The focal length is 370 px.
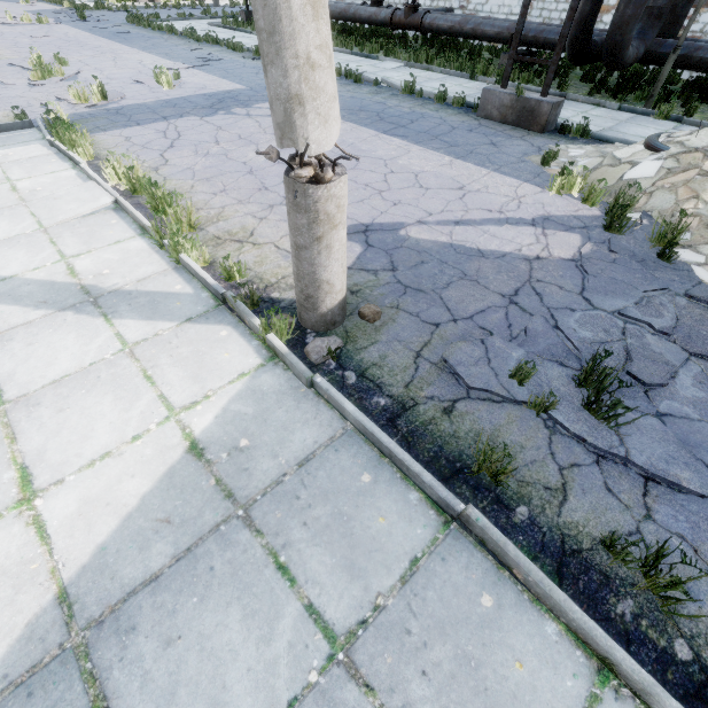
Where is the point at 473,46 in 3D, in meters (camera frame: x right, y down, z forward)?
(5.03, -12.99, 15.72)

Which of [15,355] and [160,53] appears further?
[160,53]

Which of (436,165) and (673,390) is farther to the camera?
(436,165)

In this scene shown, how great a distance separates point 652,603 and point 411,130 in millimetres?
8946

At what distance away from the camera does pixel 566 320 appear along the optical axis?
12.7 ft

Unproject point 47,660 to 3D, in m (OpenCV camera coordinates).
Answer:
(-1.58, 1.58, 1.86)

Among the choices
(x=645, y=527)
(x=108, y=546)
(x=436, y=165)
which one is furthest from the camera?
(x=436, y=165)

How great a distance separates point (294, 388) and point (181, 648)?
1.81 m

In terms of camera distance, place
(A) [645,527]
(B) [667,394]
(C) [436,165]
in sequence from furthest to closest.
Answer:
(C) [436,165], (B) [667,394], (A) [645,527]

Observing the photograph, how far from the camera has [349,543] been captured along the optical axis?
2301 millimetres

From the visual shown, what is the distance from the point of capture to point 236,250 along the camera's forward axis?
4631mm

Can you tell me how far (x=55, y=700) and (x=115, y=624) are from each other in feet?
1.12

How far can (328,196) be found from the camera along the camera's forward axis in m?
2.74

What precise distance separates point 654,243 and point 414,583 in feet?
17.1

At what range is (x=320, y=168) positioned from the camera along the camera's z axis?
282 cm

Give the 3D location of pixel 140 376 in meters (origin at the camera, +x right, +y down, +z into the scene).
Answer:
(-1.86, 0.20, 3.18)

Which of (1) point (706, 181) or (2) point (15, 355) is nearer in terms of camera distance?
(2) point (15, 355)

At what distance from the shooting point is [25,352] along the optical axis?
3.33 metres

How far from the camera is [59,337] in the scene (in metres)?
3.48

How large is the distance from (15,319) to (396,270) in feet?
13.2

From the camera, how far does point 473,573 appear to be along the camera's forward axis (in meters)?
2.21

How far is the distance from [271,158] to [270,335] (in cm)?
145

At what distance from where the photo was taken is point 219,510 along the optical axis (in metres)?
2.42
